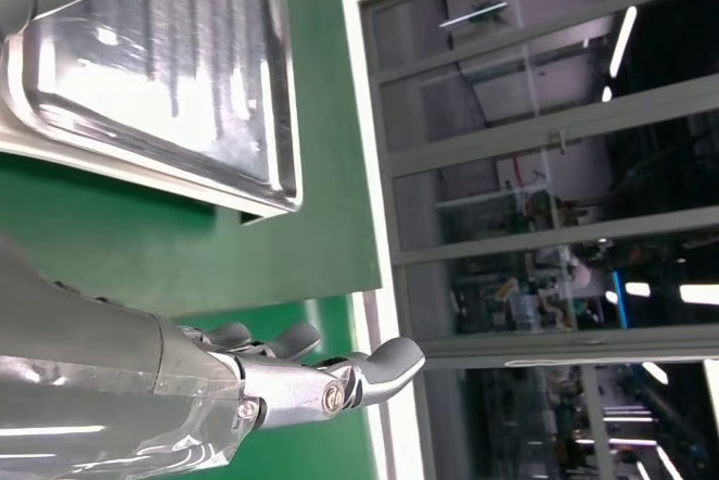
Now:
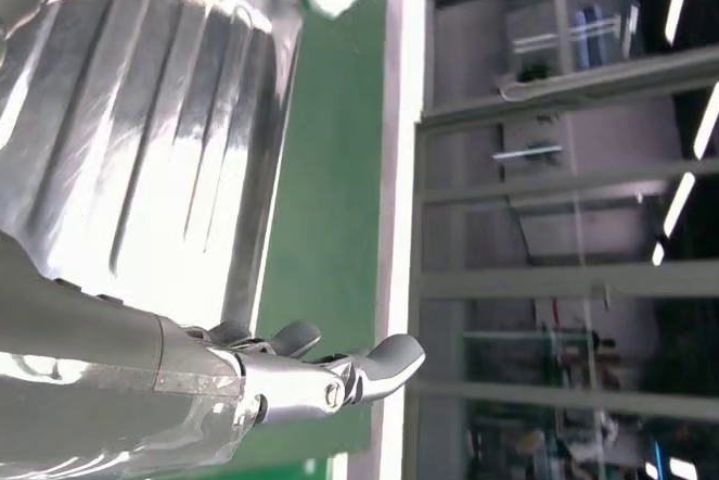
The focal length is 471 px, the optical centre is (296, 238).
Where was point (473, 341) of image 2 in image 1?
[445, 210]
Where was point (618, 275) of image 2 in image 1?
[571, 119]
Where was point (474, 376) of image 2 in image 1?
[450, 240]
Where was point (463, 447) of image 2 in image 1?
[449, 306]
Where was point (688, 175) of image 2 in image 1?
[631, 9]
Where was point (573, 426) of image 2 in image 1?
[542, 268]
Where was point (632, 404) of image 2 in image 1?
[591, 236]
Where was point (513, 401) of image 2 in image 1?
[488, 255]
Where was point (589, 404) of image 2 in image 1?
[554, 244]
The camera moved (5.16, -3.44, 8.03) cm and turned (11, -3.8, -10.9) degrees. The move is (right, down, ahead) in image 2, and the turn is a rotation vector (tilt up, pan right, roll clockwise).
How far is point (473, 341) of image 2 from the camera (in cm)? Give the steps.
Match in image 1: (445, 210)
Lens distortion: small
Without the rotation = (445, 210) rotated by (-11, 3.8, 10.9) degrees = (476, 334)
Parallax in y = 334 − 341 = -7 px, too small to triangulate
Depth ≈ 276.7 cm
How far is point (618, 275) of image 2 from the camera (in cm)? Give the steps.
Match in image 1: (571, 119)
Lens distortion: small
Without the rotation = (571, 119) rotated by (-11, 3.8, 10.9) degrees = (618, 266)
Parallax in y = 266 − 275 = -9 px, too small to triangulate
Depth ≈ 242.9 cm
